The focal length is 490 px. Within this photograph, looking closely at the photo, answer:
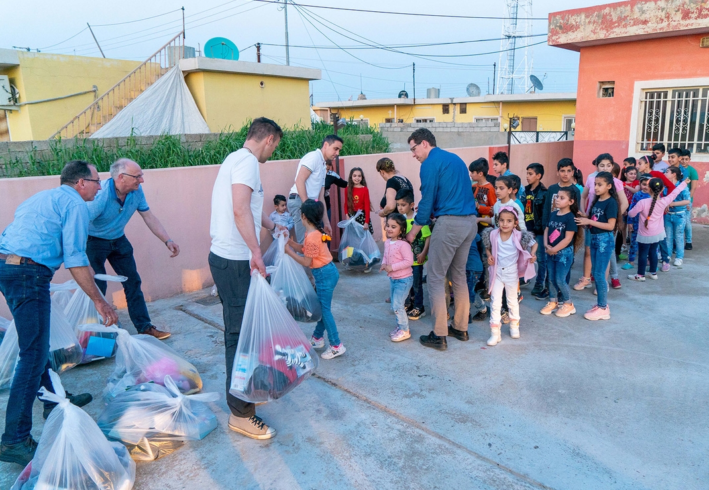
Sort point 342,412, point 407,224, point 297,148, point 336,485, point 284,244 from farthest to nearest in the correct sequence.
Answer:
point 297,148
point 407,224
point 284,244
point 342,412
point 336,485

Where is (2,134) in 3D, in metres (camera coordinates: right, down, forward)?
(-9.23, -2.92, 12.93)

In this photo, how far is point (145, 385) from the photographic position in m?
2.91

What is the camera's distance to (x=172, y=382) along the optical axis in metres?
2.87

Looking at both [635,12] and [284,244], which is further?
[635,12]

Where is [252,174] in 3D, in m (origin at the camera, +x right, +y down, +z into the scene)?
(-0.58, -0.40, 2.77)

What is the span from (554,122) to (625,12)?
14.1 metres

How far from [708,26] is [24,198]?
9.57 metres

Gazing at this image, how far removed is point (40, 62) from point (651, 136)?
43.2 ft

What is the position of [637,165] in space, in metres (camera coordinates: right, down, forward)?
(3.91, -1.10, 6.80)

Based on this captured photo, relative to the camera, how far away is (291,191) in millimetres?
6109

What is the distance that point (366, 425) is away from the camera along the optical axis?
304cm

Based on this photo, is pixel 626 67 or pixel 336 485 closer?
pixel 336 485

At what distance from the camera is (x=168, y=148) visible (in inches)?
253

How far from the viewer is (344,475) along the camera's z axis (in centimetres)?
260

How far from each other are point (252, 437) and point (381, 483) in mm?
844

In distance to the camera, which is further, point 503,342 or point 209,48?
point 209,48

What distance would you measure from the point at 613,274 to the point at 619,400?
2.52 meters

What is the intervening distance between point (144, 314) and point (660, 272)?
588 centimetres

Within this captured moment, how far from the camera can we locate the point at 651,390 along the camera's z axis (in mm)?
3404

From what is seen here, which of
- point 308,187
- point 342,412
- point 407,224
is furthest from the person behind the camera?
point 308,187

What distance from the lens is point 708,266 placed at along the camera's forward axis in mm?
6254

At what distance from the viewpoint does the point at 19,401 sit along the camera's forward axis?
2.68 meters
